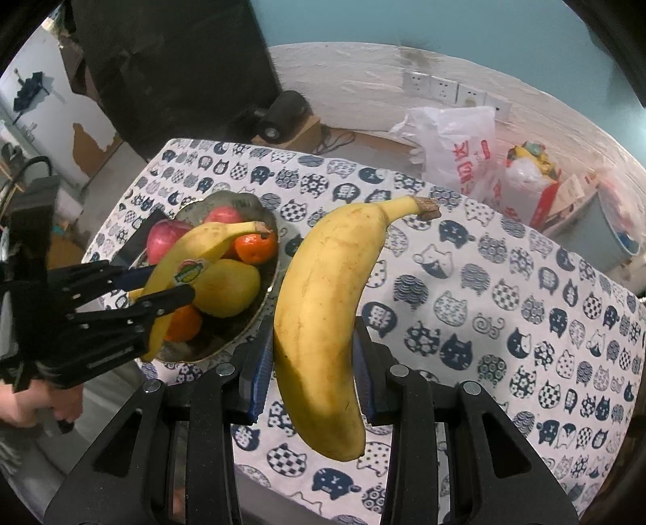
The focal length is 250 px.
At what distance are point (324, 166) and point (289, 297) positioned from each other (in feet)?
0.950

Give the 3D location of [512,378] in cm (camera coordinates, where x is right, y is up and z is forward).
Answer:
(22.8, -13.3, 19.1)

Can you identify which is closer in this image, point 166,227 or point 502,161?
point 166,227

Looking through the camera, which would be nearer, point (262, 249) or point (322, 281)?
point (322, 281)

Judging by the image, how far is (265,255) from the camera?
0.274 metres

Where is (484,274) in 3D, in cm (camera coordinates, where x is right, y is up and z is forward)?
(20.3, -1.5, 24.3)

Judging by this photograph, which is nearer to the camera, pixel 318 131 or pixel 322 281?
pixel 322 281

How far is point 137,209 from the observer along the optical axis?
453 millimetres

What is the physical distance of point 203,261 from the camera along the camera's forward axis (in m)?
0.186

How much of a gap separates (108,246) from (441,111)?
906 millimetres

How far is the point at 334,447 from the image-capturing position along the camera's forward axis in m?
0.093

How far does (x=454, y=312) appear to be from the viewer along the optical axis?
23.8 centimetres

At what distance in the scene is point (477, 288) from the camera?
24.1 cm

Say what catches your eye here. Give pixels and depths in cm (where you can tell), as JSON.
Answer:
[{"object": "dark cabinet", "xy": [162, 61]}, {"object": "bowl", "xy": [241, 324], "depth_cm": 26.1}, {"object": "cat-print tablecloth", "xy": [505, 307], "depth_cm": 22.5}, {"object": "speaker", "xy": [283, 113], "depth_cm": 77.6}]

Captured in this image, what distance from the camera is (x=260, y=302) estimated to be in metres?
0.270

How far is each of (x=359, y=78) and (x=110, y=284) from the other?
0.863m

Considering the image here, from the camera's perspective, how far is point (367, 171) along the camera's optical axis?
32.3cm

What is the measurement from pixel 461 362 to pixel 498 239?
0.509ft
